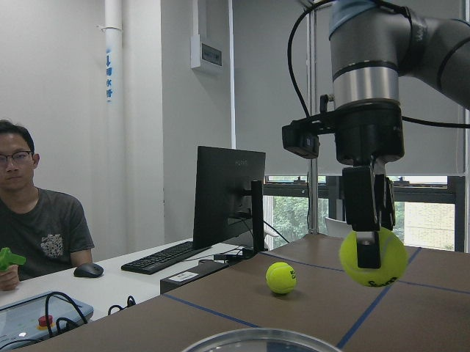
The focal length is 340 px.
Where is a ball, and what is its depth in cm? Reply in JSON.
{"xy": [281, 280], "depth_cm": 73.3}
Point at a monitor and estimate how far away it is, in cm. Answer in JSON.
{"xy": [229, 174], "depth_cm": 118.1}
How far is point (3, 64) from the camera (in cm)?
209.5
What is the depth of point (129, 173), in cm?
257.6
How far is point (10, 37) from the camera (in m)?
2.121
